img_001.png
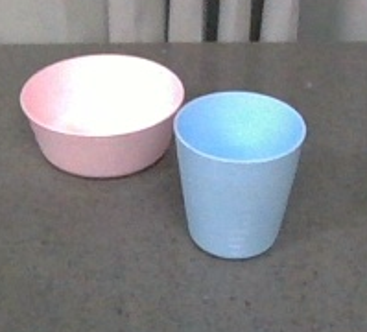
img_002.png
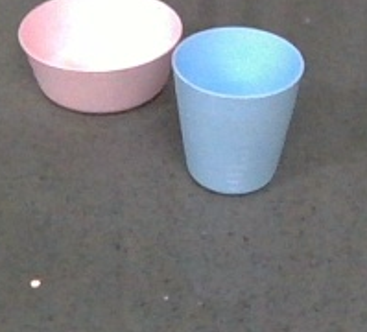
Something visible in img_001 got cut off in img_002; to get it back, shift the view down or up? up
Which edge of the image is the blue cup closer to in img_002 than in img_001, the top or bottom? top
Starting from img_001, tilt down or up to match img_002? down
